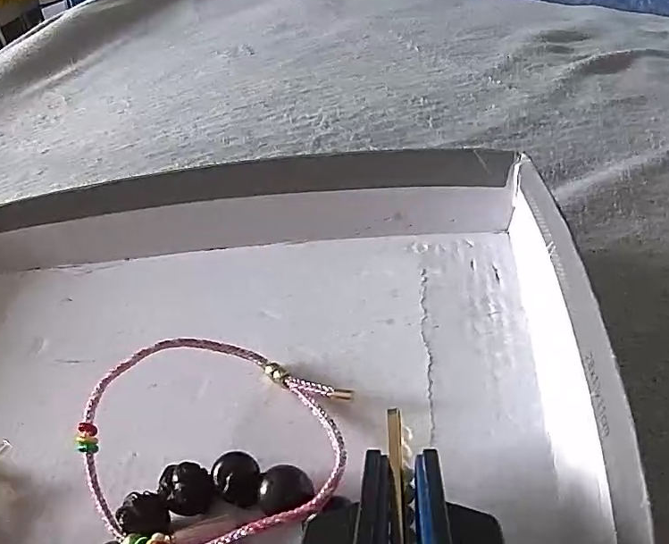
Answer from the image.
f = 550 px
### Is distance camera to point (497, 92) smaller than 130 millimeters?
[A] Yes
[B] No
B

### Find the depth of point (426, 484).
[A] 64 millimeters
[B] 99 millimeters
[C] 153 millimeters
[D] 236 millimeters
B

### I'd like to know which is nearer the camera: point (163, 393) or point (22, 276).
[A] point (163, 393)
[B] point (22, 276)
A

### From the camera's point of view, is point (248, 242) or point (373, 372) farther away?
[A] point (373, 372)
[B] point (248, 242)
B

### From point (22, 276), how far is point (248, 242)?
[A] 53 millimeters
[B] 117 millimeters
B

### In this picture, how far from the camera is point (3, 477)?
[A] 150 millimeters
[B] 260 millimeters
A

